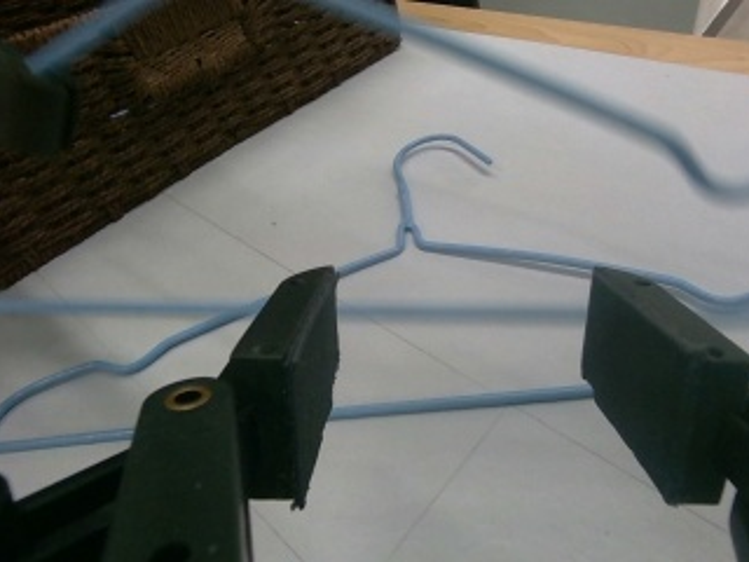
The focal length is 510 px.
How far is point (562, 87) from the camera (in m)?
0.368
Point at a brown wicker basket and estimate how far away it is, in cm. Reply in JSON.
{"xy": [221, 64], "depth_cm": 34.6}
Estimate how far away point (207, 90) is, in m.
0.354
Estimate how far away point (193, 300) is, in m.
0.275
